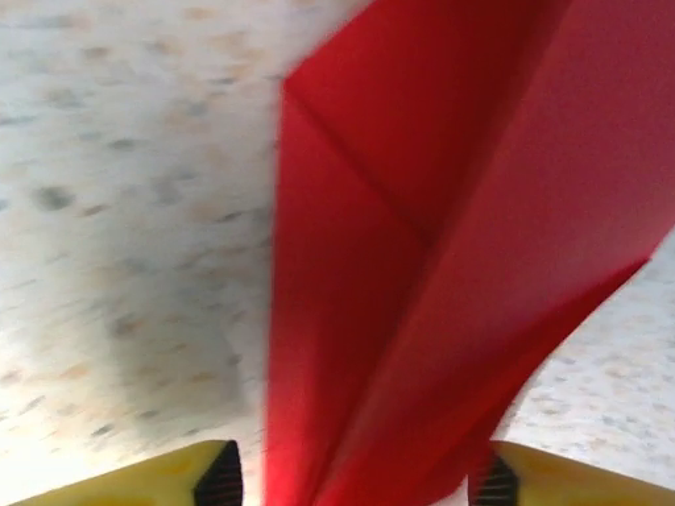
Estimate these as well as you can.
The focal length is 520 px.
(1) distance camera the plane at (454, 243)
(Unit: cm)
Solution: About 10.0 cm from the camera.
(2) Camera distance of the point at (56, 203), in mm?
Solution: Looks like 75 mm.
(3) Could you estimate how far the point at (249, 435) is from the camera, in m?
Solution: 0.107 m.
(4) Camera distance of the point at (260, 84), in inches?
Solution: About 3.1 in from the camera.
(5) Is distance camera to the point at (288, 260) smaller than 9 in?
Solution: yes
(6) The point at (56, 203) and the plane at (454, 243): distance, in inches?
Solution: That's roughly 2.7 in.
